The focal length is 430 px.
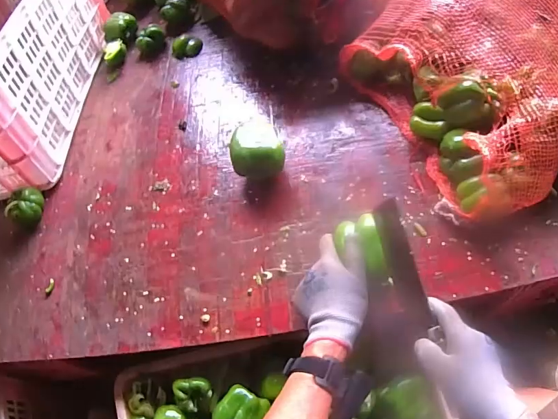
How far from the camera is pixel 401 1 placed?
0.614 meters

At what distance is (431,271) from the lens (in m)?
0.552

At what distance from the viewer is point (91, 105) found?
2.681 feet

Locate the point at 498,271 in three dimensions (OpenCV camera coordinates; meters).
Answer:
(0.305, 0.086, 0.531)

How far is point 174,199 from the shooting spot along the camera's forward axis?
0.676 m

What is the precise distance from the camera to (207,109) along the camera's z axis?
75.6cm

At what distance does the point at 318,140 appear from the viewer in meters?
0.686

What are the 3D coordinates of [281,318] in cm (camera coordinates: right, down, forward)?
(0.0, 14.5, 55.5)

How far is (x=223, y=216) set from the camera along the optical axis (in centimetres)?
65.1

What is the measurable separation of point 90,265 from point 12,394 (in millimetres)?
370

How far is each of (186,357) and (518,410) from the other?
47.8 centimetres

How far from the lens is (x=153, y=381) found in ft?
2.009

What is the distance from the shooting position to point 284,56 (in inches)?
30.08

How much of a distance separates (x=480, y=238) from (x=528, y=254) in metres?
0.079

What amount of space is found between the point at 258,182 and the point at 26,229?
0.465 meters

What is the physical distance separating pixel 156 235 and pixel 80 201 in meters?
0.183

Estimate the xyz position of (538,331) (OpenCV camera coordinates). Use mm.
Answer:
(596, 286, 822)
